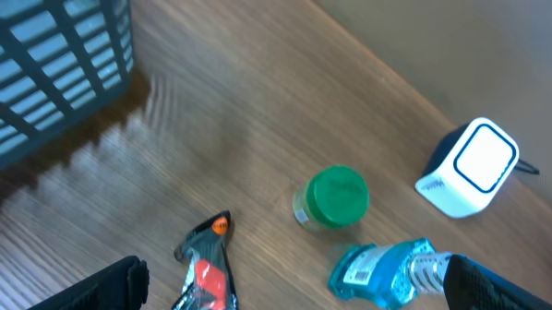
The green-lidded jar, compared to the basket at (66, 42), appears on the right side in the image.
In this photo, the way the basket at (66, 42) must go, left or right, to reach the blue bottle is right.
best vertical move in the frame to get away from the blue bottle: up
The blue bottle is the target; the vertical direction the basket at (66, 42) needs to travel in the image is down.
